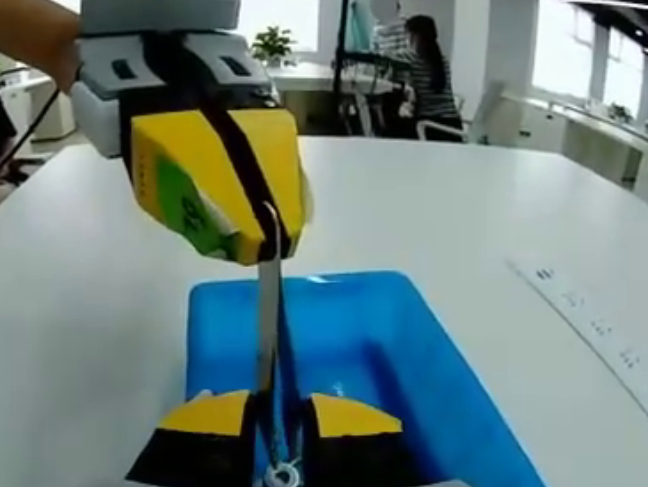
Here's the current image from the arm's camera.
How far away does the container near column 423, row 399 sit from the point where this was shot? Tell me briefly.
About 17.8 cm.
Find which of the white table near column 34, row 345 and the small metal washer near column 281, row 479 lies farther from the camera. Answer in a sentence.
The white table is the more distant one.
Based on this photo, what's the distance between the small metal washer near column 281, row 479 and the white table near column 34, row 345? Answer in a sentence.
My estimate is 17.9 cm.
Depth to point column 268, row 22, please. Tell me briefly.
Somewhere near 364.7 cm.
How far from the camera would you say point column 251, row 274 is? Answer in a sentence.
That's 29.0 cm.
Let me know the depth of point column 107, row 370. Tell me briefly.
Looks like 18.5 cm.
